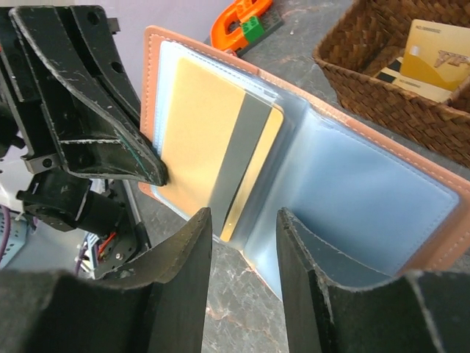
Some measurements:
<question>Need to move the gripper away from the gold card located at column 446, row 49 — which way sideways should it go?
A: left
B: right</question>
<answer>A</answer>
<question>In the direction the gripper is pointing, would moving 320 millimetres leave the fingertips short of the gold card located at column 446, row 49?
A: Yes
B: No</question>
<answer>B</answer>
